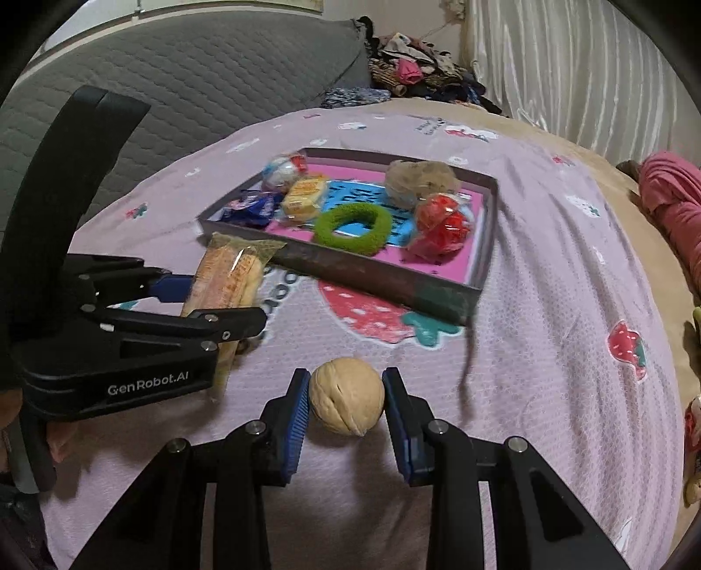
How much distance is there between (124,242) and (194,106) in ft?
1.931

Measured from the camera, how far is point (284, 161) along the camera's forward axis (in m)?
0.303

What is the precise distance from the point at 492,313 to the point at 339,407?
5.66 inches

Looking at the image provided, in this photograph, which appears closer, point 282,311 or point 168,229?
point 282,311

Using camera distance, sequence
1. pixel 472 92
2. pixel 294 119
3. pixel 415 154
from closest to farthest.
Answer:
pixel 415 154, pixel 294 119, pixel 472 92

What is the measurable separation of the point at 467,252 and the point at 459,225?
0.043m

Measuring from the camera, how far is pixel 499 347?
0.161 meters

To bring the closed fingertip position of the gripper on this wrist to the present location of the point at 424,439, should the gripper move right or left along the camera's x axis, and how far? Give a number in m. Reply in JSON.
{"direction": "right", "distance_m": 0.022}

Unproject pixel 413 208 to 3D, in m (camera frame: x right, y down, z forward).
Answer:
(0.074, -0.110, 0.284)

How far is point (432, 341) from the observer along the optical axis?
0.177 meters

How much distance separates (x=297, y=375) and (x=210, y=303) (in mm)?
75

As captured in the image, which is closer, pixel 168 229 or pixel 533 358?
pixel 533 358

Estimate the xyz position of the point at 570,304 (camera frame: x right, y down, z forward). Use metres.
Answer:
(0.195, -0.002, 0.176)

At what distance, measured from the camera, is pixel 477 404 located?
13.5 cm

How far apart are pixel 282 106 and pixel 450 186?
0.974 m

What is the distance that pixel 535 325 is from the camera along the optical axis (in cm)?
16.9

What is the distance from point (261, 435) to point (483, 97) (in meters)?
2.284

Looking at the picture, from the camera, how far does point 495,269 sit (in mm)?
214

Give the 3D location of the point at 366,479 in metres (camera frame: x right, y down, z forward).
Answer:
(0.009, 0.085, 0.113)

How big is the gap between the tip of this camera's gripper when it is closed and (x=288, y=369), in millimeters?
50

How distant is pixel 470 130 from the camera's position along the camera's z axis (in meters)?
0.565

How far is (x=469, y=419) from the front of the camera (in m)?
0.130

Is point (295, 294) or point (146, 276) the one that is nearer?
point (146, 276)

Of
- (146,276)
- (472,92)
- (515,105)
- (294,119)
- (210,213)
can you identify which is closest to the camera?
(146,276)

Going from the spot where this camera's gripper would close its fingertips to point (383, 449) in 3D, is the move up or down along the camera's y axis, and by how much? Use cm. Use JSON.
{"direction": "down", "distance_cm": 3.7}

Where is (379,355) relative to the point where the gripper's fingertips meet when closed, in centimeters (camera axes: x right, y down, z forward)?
(1.9, -0.5, 3.9)

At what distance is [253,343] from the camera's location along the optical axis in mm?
180
